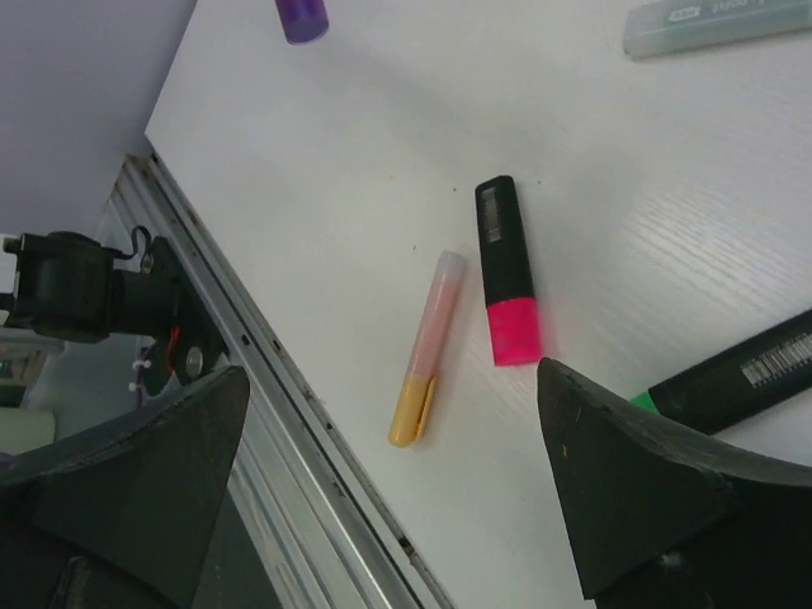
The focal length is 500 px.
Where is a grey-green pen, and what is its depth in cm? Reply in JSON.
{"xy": [723, 23], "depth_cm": 21.4}
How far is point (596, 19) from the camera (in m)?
0.26
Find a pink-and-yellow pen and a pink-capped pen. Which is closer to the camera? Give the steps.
Pink-and-yellow pen: at (425, 368), depth: about 28.8 cm
Pink-capped pen: at (508, 305), depth: about 25.9 cm
Compare the depths: 25.9 < 28.8
Closer to the camera: pink-capped pen
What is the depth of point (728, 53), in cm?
22.1
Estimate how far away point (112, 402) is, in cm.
59.7
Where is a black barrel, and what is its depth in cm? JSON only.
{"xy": [749, 366], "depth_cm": 19.2}
